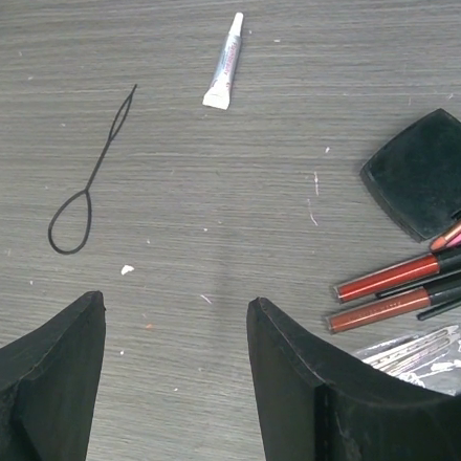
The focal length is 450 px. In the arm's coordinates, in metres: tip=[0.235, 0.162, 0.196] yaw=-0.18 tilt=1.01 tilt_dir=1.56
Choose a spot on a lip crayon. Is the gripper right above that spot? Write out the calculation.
Lip crayon: pixel (448, 259)
Going straight down, the gripper lands at: (243, 304)
Offset right in the image ≈ 0.132 m
Offset up in the image ≈ 0.028 m
Image right, in the arm's axes = (cos(yaw), sin(yaw)) = (cos(-0.18), sin(-0.18)) = (0.984, -0.179)
Image up, in the arm's axes = (-sin(yaw), cos(yaw)) = (0.179, 0.984)
Move = offset right × image right + offset up × image up = 0.132 × (0.984, -0.179) + 0.028 × (0.179, 0.984) = (0.135, 0.004) m
Goal = tip + move = (0.235, 0.162) + (0.135, 0.004) = (0.370, 0.166) m
Length of the move = √(0.135² + 0.004²) = 0.135 m
Lined up (within 0.02 m)? 0.135 ≥ 0.02, so no
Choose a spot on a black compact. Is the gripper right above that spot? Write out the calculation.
Black compact: pixel (434, 173)
Going straight down, the gripper lands at: (243, 304)
Offset right in the image ≈ 0.124 m
Offset up in the image ≈ 0.082 m
Image right, in the arm's axes = (cos(yaw), sin(yaw)) = (cos(-0.18), sin(-0.18)) = (0.984, -0.179)
Image up, in the arm's axes = (-sin(yaw), cos(yaw)) = (0.179, 0.984)
Move = offset right × image right + offset up × image up = 0.124 × (0.984, -0.179) + 0.082 × (0.179, 0.984) = (0.137, 0.058) m
Goal = tip + move = (0.235, 0.162) + (0.137, 0.058) = (0.372, 0.220) m
Length of the move = √(0.137² + 0.058²) = 0.149 m
Lined up (within 0.02 m)? 0.149 ≥ 0.02, so no
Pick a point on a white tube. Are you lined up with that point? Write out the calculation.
White tube: pixel (217, 99)
Going straight down, the gripper lands at: (243, 304)
Offset right in the image ≈ -0.015 m
Offset up in the image ≈ 0.152 m
Image right, in the arm's axes = (cos(yaw), sin(yaw)) = (cos(-0.18), sin(-0.18)) = (0.984, -0.179)
Image up, in the arm's axes = (-sin(yaw), cos(yaw)) = (0.179, 0.984)
Move = offset right × image right + offset up × image up = -0.015 × (0.984, -0.179) + 0.152 × (0.179, 0.984) = (0.012, 0.152) m
Goal = tip + move = (0.235, 0.162) + (0.012, 0.152) = (0.247, 0.314) m
Length of the move = √(0.012² + 0.152²) = 0.152 m
Lined up (within 0.02 m)? 0.152 ≥ 0.02, so no
